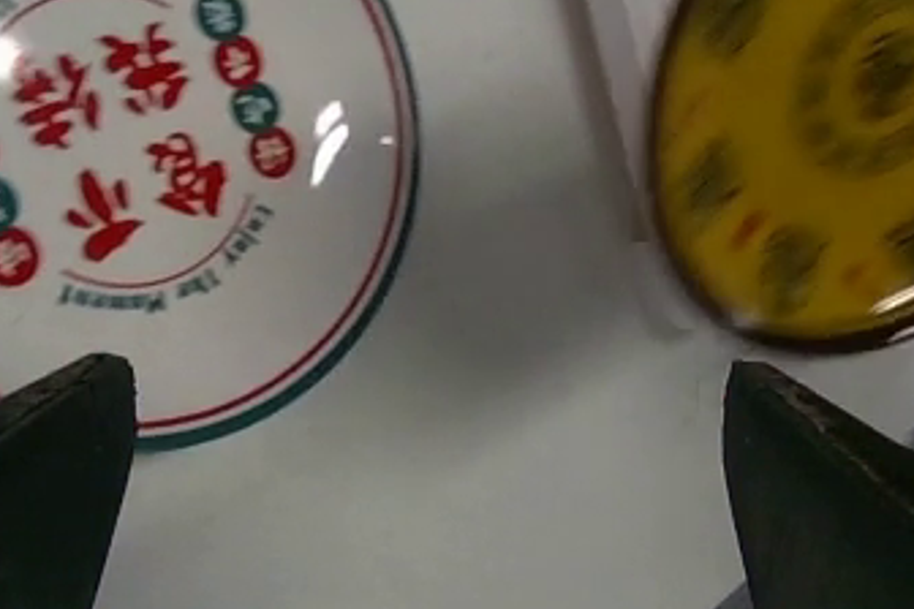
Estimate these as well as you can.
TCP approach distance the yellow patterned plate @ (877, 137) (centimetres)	11.7
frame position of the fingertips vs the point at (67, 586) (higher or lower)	higher
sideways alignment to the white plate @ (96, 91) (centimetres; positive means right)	-11.0
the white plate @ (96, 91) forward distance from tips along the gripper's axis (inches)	6.7
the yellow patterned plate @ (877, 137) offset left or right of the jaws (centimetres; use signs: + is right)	11.1
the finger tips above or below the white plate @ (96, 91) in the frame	below
